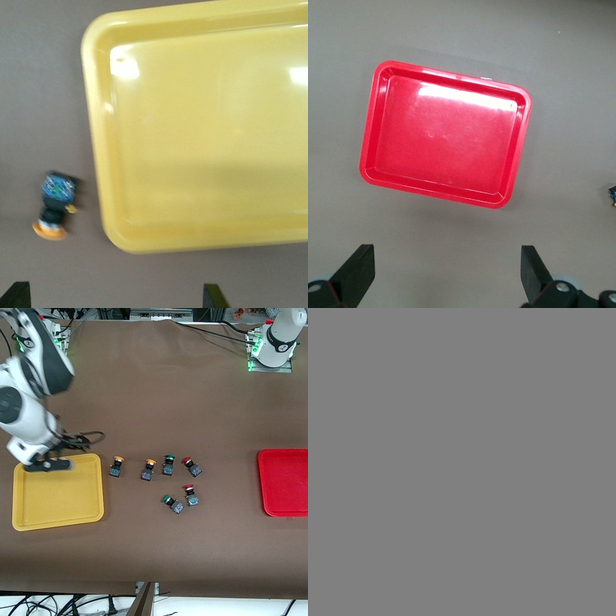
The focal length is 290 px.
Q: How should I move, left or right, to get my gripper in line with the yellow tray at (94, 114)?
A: left
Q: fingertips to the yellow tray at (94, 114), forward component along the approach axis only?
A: 16.9 cm
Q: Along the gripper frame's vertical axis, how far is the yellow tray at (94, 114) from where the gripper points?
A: up 11.6 cm
